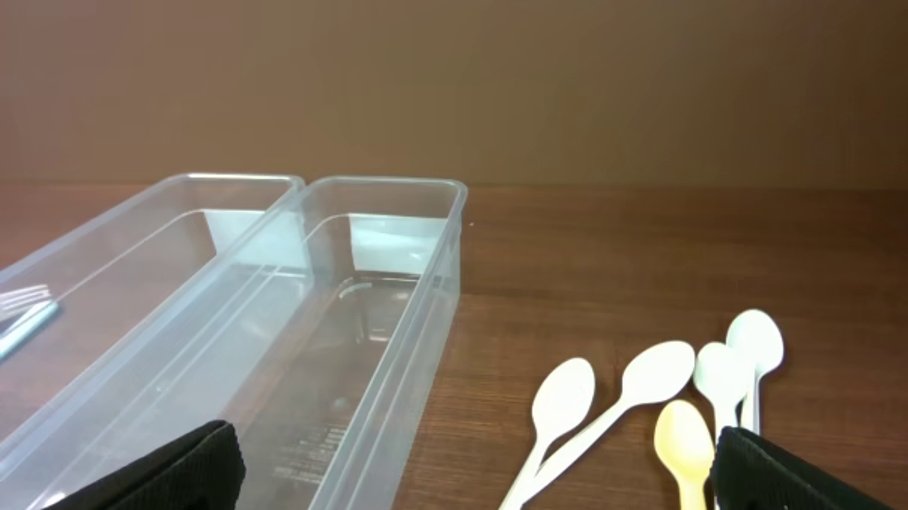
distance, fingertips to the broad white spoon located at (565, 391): 0.230 meters
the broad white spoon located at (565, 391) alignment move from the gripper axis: Right 0.056 meters; down 0.130 meters
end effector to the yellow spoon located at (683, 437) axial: 0.146 meters
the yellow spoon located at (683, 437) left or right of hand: Right
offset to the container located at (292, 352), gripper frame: Left 0.141 meters; down 0.140 meters; forward 0.237 meters
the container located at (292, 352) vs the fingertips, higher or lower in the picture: Higher
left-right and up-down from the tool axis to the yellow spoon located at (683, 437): Right 0.119 meters; down 0.135 meters
